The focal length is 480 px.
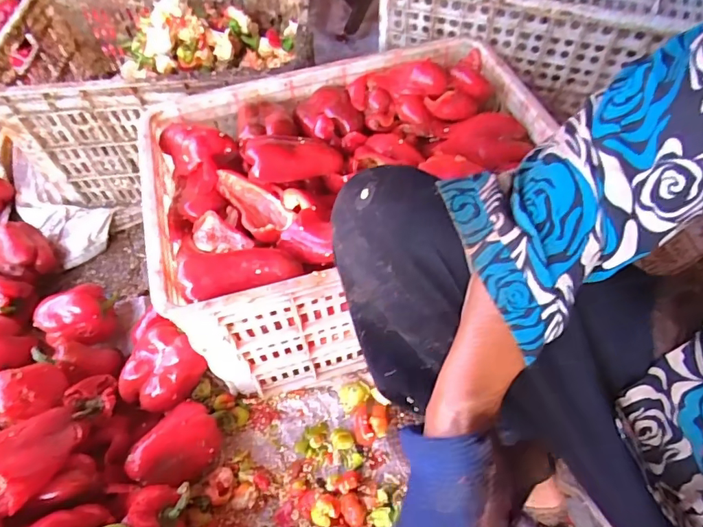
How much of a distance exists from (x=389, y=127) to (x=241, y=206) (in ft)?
0.806

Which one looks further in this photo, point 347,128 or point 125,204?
point 125,204

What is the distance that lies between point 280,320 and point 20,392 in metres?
0.348

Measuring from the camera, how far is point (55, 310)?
0.716m

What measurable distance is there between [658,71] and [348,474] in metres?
0.569

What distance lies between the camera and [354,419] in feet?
2.278

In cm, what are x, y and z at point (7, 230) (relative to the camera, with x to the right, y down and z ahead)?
(-60.1, -5.8, 84.3)

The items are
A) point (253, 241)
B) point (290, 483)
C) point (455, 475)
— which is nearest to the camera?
point (455, 475)

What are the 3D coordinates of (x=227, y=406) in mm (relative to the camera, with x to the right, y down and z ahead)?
(-177, 204, 687)

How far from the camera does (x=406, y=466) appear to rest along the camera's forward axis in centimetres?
65.6

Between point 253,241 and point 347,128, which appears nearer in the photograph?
point 253,241

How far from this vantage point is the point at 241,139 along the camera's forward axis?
64.9cm

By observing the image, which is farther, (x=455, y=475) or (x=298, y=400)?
(x=298, y=400)

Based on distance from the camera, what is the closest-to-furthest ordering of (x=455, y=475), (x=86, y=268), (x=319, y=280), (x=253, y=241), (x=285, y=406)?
(x=455, y=475)
(x=319, y=280)
(x=253, y=241)
(x=285, y=406)
(x=86, y=268)

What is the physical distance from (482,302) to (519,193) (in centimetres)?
8.0

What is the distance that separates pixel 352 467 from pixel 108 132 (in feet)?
2.197

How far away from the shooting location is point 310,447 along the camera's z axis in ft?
2.213

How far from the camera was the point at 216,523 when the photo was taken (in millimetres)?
621

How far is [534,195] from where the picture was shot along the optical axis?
0.316 m

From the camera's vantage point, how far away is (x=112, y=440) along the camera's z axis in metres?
0.645

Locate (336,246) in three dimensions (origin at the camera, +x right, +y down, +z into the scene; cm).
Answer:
(-1.2, -1.3, 37.9)

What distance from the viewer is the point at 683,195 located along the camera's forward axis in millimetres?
274

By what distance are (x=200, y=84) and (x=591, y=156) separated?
0.618m
